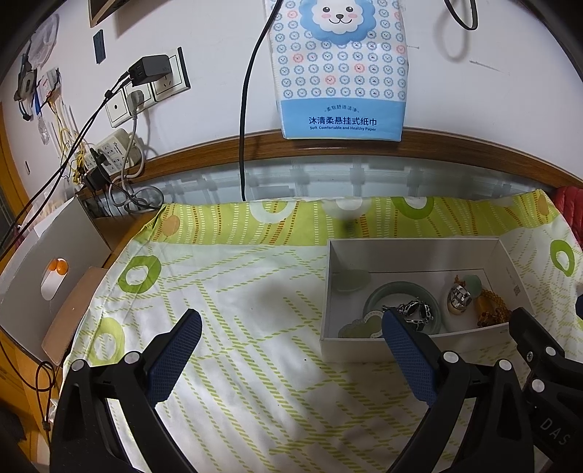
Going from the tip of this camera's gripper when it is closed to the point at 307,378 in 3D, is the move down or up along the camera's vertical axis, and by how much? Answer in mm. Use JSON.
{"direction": "down", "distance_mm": 66}

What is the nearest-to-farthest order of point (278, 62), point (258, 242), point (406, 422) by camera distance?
point (406, 422)
point (278, 62)
point (258, 242)

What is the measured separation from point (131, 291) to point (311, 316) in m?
0.215

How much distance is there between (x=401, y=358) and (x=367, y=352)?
0.060 m

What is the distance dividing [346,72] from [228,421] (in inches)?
13.34

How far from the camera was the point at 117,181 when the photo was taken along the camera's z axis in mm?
397

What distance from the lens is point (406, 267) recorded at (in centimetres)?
19.9

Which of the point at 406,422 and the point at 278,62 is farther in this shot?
the point at 278,62

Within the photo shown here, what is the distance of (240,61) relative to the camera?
0.247 meters

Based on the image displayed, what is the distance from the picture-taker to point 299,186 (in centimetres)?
38.6

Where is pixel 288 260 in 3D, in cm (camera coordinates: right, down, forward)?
(-0.4, 1.5, 24.2)

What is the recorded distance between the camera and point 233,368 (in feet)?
0.530

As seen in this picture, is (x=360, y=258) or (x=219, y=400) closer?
(x=219, y=400)

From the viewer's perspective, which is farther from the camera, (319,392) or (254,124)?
(254,124)

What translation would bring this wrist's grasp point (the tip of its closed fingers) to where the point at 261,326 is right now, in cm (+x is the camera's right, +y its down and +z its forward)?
(-2.7, 3.6, 5.9)

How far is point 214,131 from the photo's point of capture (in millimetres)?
339

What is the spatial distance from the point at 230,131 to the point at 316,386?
1.229 feet

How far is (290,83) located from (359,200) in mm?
170

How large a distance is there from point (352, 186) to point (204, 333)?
312 mm

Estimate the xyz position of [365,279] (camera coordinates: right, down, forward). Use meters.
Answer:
(0.071, 0.032, 0.207)

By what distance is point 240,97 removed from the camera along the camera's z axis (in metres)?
0.289

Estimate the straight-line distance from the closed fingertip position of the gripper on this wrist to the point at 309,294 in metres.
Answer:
0.078

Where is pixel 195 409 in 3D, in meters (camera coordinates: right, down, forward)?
(-0.079, 0.133, 0.135)

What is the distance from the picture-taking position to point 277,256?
0.249m

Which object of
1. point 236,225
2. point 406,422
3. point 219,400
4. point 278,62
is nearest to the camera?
point 406,422

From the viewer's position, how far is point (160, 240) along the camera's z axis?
29.2 cm

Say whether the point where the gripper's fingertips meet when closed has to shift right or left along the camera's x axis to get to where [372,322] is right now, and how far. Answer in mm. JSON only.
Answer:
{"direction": "right", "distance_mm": 62}
